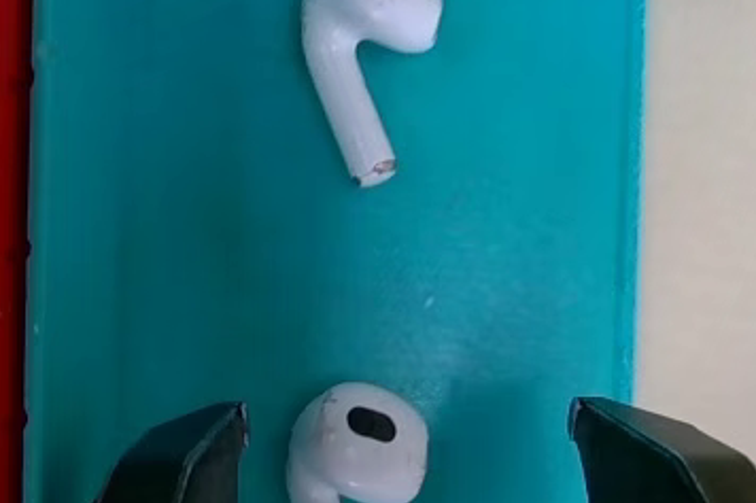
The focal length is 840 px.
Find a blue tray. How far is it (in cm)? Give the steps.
Location: (211, 262)
Opposite edges: (29, 334), (632, 351)
Span in the image = √((632 - 29)² + (351 - 334)²) = 603 px
Real span ≈ 8.1 cm
Depth = focal length · real span / span in the image = 840 · 8.1 / 603 = 11.3 cm
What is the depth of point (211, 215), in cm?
11.9
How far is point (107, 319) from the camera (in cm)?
11.7
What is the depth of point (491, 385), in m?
0.118
